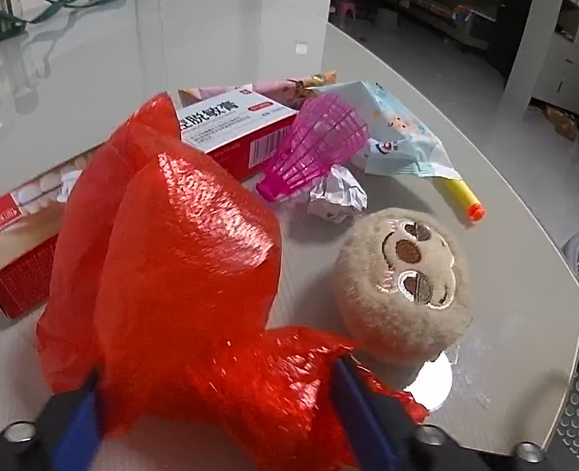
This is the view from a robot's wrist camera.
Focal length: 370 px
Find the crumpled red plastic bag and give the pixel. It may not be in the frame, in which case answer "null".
(177, 283)
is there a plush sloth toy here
Yes
